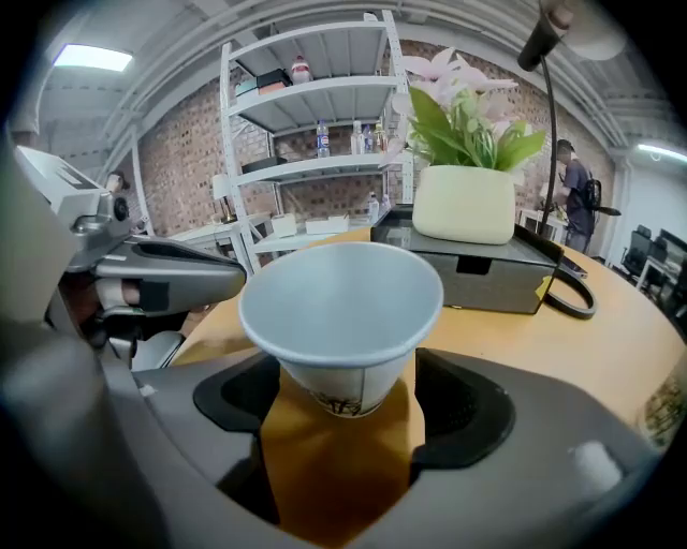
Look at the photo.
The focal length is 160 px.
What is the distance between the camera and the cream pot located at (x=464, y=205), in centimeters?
12.8 cm.
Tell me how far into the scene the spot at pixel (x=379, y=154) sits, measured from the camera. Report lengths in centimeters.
65.9 cm.
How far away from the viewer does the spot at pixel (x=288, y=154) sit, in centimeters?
115.6 cm.
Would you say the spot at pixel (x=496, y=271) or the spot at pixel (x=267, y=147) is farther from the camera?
The spot at pixel (x=267, y=147).
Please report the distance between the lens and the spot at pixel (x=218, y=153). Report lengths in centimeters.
111.6 cm.
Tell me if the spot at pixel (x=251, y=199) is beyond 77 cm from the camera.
Yes.
